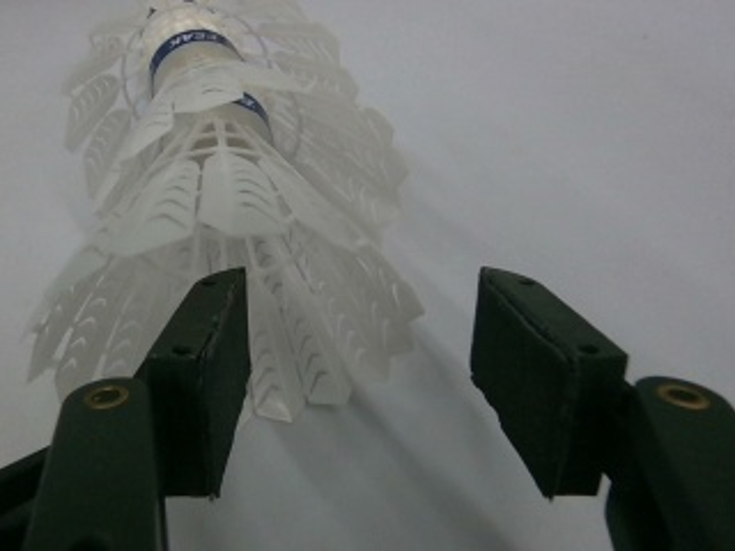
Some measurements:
camera distance: the point at (97, 405) less than the point at (708, 141)?
A. Yes B. No
A
In three-dimensional space, how far apart are the point at (575, 439) and the point at (97, 405)?
A. 1.4 cm B. 6.2 cm C. 2.9 cm D. 0.6 cm
B
Estimate depth: the point at (575, 439).
A. 3.4 cm B. 29.8 cm C. 14.4 cm D. 7.0 cm
D
More than 30 cm between the camera and the point at (462, 118)?
A. Yes B. No
B
Now determine: the point at (380, 460) or the point at (403, 40), which is farther from the camera?
A. the point at (403, 40) B. the point at (380, 460)
A
How far away does the point at (1, 125) sit from the point where this was shot?
A. 57.5 cm B. 6.7 cm C. 13.7 cm D. 28.0 cm
C
What is the distance between the point at (462, 118) and the point at (1, 125), measured point to point?
A. 2.8 cm B. 4.9 cm C. 8.3 cm D. 14.3 cm
D
